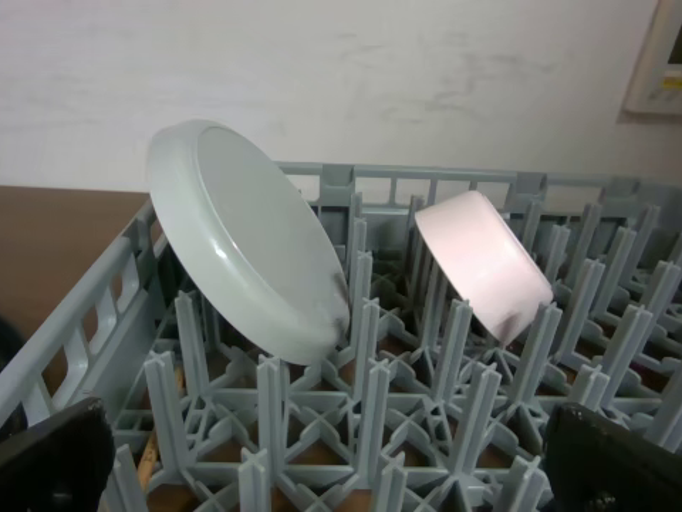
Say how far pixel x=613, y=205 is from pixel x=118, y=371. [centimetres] 45.7
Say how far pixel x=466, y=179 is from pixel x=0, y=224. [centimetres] 53.2
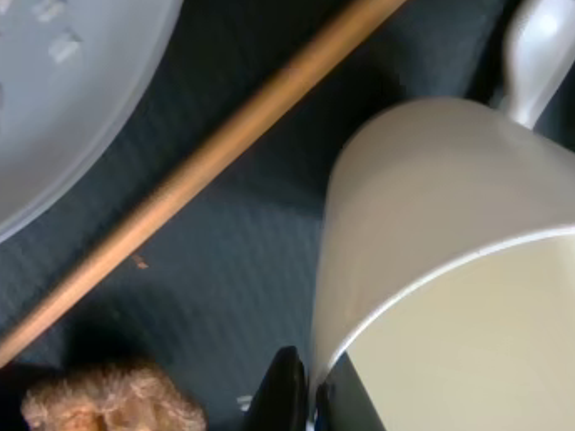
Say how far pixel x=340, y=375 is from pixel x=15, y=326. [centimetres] 10.9
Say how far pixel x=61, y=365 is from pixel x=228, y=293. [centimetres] 5.2
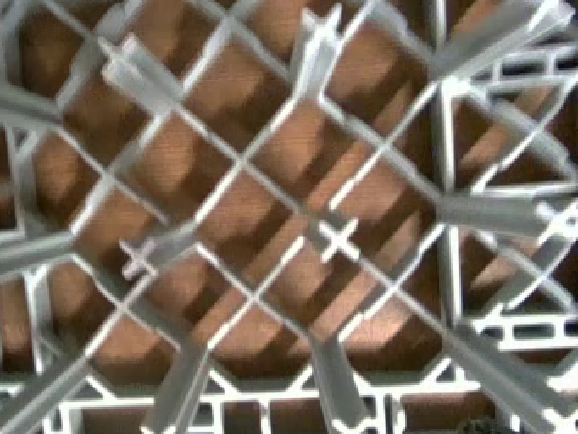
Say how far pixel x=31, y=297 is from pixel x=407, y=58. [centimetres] 18.3
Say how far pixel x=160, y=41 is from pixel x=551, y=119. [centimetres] 15.7
